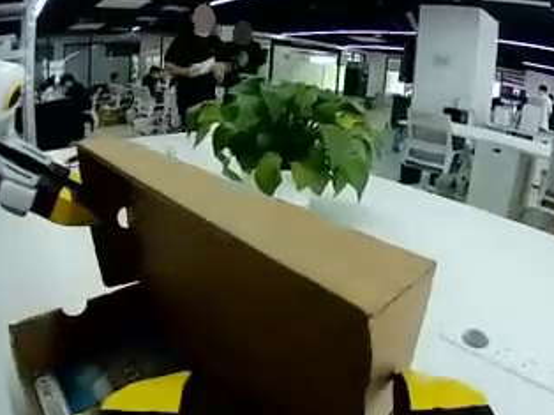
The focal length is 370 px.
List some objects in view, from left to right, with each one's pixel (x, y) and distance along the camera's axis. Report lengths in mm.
white office chair: [145, 113], 5466 mm
green potted plant: [263, 131], 635 mm
white office chair: [427, 142], 3217 mm
white desk: [537, 149], 2594 mm

